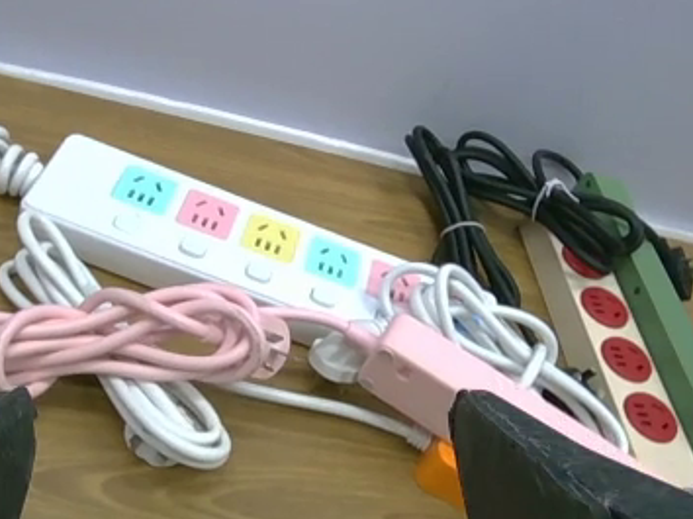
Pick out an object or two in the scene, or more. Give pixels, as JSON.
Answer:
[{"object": "pink cord", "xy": [92, 339]}]

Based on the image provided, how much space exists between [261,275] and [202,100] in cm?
20.8

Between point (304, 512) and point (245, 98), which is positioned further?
point (245, 98)

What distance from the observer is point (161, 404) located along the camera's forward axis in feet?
1.181

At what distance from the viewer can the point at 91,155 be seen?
47.2 cm

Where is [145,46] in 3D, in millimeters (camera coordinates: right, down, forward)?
(-148, -157, 564)

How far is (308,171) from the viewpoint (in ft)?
1.960

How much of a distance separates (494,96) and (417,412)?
0.301 meters

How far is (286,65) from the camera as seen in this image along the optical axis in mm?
584

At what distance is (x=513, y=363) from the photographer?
0.453 m

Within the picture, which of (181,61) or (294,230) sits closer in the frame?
(294,230)

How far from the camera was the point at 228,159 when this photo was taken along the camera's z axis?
0.572m

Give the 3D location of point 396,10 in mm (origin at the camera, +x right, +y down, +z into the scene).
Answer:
(33, -174, 558)

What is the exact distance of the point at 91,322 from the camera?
14.02 inches

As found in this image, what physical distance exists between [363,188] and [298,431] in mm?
237

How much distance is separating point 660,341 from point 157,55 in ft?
1.342

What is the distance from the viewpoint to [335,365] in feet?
1.393

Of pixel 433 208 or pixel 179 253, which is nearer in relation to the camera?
pixel 179 253
